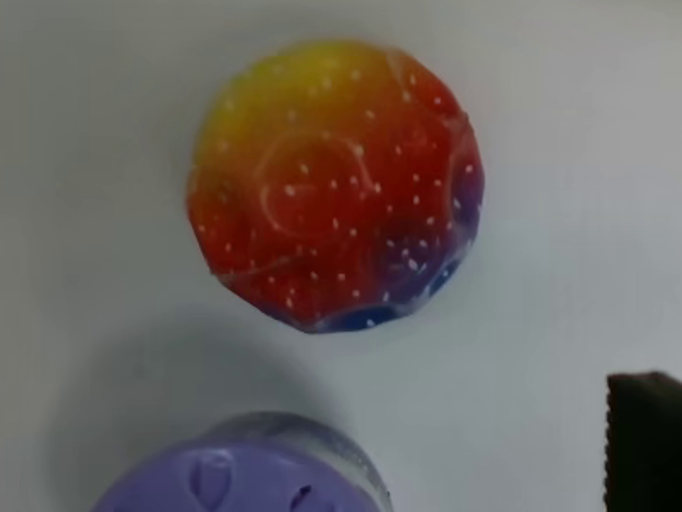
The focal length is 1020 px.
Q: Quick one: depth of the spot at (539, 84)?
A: Roughly 268 mm from the viewpoint.
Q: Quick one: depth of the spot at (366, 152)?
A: Roughly 213 mm from the viewpoint.
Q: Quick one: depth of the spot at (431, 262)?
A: Roughly 219 mm from the viewpoint.
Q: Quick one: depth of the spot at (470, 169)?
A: Roughly 226 mm from the viewpoint.
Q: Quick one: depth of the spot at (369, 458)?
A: Roughly 274 mm from the viewpoint.
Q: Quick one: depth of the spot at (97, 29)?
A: Roughly 286 mm from the viewpoint.
